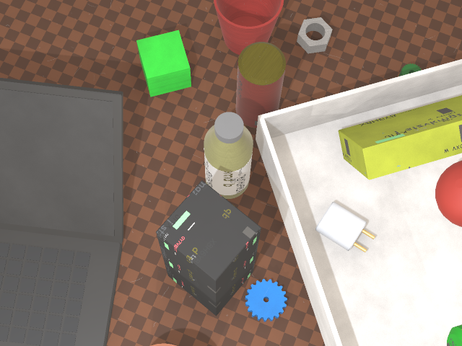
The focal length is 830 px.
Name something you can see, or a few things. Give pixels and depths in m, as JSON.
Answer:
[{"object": "nut", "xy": [318, 27], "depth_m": 1.069}, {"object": "cup", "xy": [247, 18], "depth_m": 1.080}]

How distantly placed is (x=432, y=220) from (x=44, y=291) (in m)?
0.464

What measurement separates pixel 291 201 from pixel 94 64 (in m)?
0.324

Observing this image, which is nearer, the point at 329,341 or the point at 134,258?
the point at 329,341

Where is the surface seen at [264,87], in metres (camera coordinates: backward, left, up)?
(-0.918, -0.037, 0.094)

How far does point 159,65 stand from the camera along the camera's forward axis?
1.002m

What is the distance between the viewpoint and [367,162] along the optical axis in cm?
92.9

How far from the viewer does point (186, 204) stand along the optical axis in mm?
791

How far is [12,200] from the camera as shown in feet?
3.106

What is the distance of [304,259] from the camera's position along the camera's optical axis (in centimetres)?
92.1

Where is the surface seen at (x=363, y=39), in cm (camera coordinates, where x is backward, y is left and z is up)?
(-107.7, -17.1, 17.3)

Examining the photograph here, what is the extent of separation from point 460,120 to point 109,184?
0.400m

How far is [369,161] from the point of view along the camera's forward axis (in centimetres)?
92.9

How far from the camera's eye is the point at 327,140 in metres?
1.027

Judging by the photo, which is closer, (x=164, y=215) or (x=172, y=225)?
(x=172, y=225)

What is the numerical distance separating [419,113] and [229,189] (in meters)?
0.246

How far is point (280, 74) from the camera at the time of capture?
2.997 feet

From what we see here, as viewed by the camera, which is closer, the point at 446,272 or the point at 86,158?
the point at 86,158
